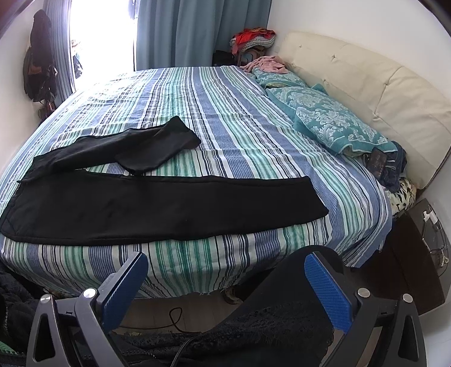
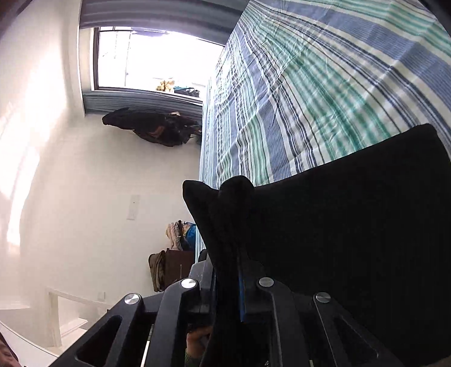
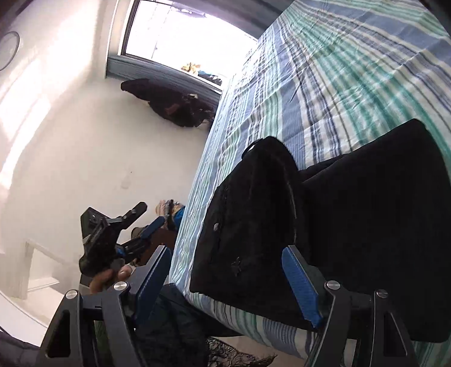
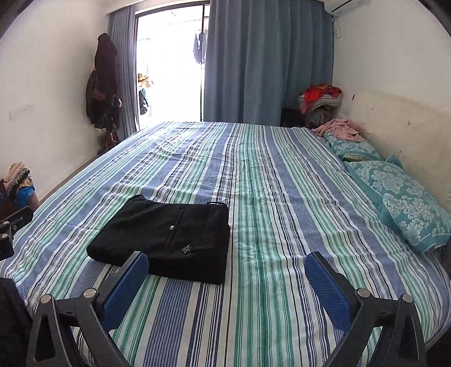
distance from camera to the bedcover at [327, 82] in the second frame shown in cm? 26.2 cm.
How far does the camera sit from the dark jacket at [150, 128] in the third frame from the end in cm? The depth is 238.6 cm.
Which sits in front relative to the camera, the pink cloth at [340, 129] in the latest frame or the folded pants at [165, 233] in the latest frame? I'd say the folded pants.
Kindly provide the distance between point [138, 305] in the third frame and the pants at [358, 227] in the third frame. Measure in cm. Estimated: 16.9 cm.
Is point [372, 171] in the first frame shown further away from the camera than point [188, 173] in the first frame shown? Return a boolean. True
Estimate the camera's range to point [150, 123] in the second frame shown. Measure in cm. 235.8 cm or so.
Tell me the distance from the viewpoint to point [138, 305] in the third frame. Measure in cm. Its depth is about 5.9 cm.
